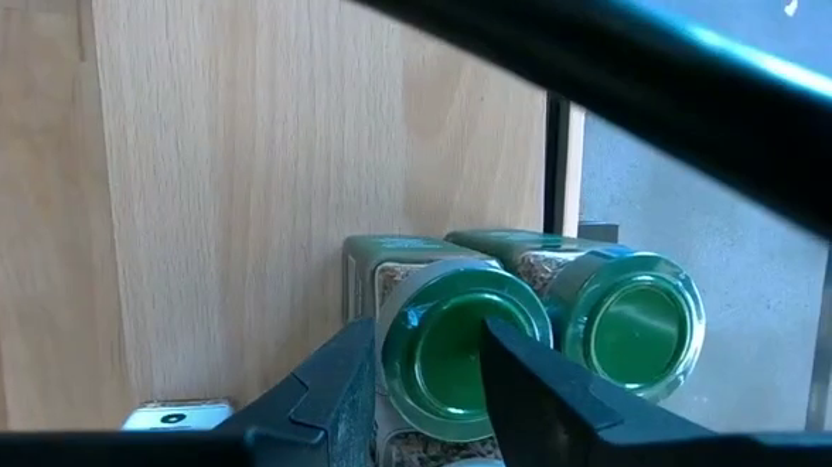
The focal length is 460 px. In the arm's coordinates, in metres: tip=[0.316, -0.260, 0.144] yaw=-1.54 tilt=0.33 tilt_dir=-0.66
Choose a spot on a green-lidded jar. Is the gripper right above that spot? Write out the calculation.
Green-lidded jar: at (461, 353)
Where the gripper would land: (431, 334)
Error right in the picture: about 0.007 m
Error up in the picture: about -0.004 m
Picture right, in the arm's axes = (cos(yaw), sin(yaw)) = (cos(-1.54), sin(-1.54)) = (0.031, -1.000)
Picture up, in the arm's axes = (-sin(yaw), cos(yaw)) = (1.000, 0.031)
Move = error right * picture right + error up * picture up = 0.007 * (0.031, -1.000) + (-0.004) * (1.000, 0.031) = (-0.004, -0.007) m
Goal = tip + move = (0.316, -0.260) + (-0.004, -0.007) = (0.312, -0.267) m
Length of the move = sqrt((-0.004)^2 + (-0.007)^2) = 0.008 m
Lined up (within 0.02 m)? 0.008 < 0.02, so yes
